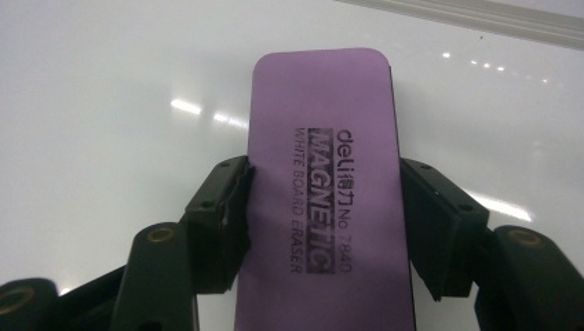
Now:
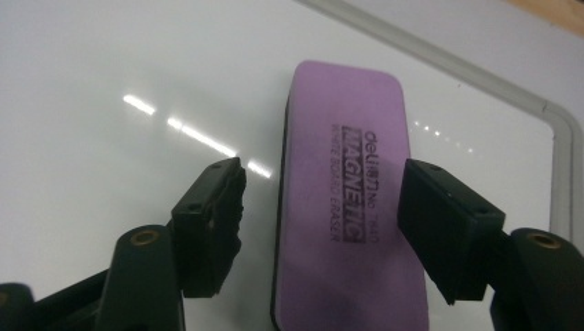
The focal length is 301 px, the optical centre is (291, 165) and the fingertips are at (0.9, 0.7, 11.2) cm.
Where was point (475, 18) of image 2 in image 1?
out of view
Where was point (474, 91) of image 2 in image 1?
[500, 41]
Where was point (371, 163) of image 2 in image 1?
[344, 170]
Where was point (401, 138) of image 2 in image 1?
[386, 132]
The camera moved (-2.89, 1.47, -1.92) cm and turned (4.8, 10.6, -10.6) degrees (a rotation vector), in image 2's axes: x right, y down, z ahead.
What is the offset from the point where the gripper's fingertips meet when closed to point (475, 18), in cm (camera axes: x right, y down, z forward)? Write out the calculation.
Match in image 1: out of view, so can't triangulate
Estimated depth ≈ 22.7 cm
Right of the camera ≈ 14.1 cm
Down from the camera ≈ -11.2 cm
Offset = (right, down, depth) - fingertips = (14.1, -11.2, 22.7) - (0.9, 0.7, 11.2) = (13.2, -11.9, 11.5) cm
Between the fingers? no
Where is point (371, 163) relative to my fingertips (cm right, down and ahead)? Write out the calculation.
Match in image 1: (344, 170)
Lens distortion: small
Without the rotation = (344, 170) rotated by (-4.8, -10.6, 10.6) degrees = (284, 199)
Parallax in x = 284 - 371 = -87 px
Pixels from centre = 284 - 291 = -7 px
Depth = (focal length * move right - pixels from centre * move ahead) / parallax = (301 * (-2.89) - (-7) * (-1.92)) / (-87) = (-869.89 - 13.44) / (-87) = -883.33 / (-87) = 10.2 cm
Right of the camera = (x - centre x) * depth / focal length = (371 - 291) * 10.2 / 301 = 2.7 cm
Down from the camera = (y - centre y) * depth / focal length = (163 - 165) * 10.2 / 301 = -0.1 cm
Offset = (right, down, depth) - fingertips = (2.7, -0.1, 10.2) - (0.9, 0.7, 11.2) = (1.8, -0.8, -1.0) cm
Between the fingers? maybe
